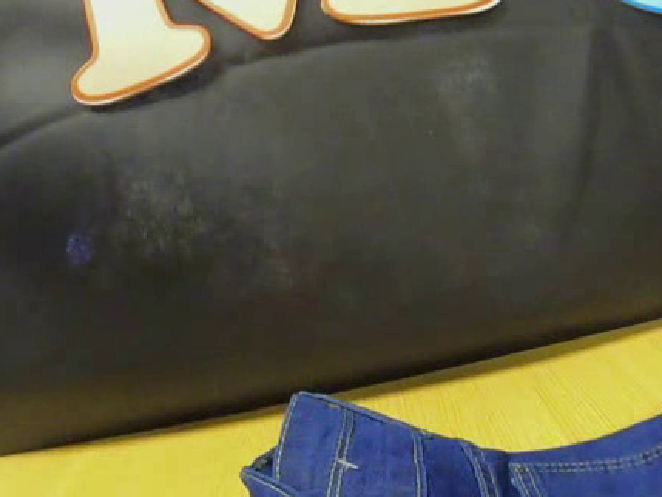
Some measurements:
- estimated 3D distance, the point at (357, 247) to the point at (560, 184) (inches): 7.2
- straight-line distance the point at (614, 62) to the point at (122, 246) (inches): 18.6
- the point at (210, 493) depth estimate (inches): 13.5
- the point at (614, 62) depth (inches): 14.5
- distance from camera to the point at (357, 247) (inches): 15.5
